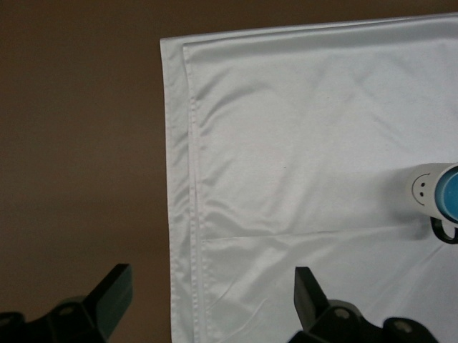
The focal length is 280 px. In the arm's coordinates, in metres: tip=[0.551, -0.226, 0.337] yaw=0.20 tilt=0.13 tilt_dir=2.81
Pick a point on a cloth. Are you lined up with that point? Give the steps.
Cloth: pixel (300, 143)
Going straight down, the gripper lands at: (246, 204)
Offset right in the image ~ 0.097 m
Offset up in the image ~ 0.108 m
Image right, in the arm's axes = (cos(yaw), sin(yaw)) = (cos(0.20), sin(0.20)) = (0.980, 0.199)
Image up, in the arm's axes = (-sin(yaw), cos(yaw)) = (-0.199, 0.980)
Move = offset right * image right + offset up * image up = 0.097 * (0.980, 0.199) + 0.108 * (-0.199, 0.980) = (0.074, 0.125) m
New position = tip + move = (0.551, -0.226) + (0.074, 0.125) = (0.625, -0.101) m
Distance to move = sqrt(0.074**2 + 0.125**2) = 0.145 m
Lined up (within 0.02 m)? 0.145 >= 0.02, so no
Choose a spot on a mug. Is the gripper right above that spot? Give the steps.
Mug: pixel (424, 188)
Going straight down, the gripper lands at: (246, 204)
Offset right in the image ~ 0.271 m
Offset up in the image ~ 0.031 m
Image right, in the arm's axes = (cos(yaw), sin(yaw)) = (cos(0.20), sin(0.20)) = (0.980, 0.199)
Image up, in the arm's axes = (-sin(yaw), cos(yaw)) = (-0.199, 0.980)
Move = offset right * image right + offset up * image up = 0.271 * (0.980, 0.199) + 0.031 * (-0.199, 0.980) = (0.259, 0.084) m
New position = tip + move = (0.551, -0.226) + (0.259, 0.084) = (0.810, -0.142) m
Distance to move = sqrt(0.259**2 + 0.084**2) = 0.272 m
Lined up (within 0.02 m)? 0.272 >= 0.02, so no
